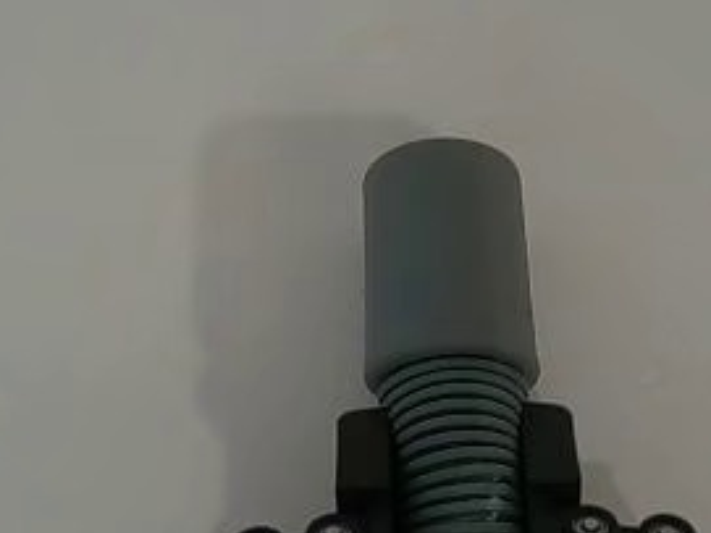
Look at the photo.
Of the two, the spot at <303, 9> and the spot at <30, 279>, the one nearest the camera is the spot at <30, 279>.
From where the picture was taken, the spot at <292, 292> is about 197 millimeters away.
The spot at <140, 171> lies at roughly 207 millimeters from the camera.
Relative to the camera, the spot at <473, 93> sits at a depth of 228 millimeters.
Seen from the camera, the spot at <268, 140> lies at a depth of 214 millimeters.
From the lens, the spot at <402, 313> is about 171 millimeters away.
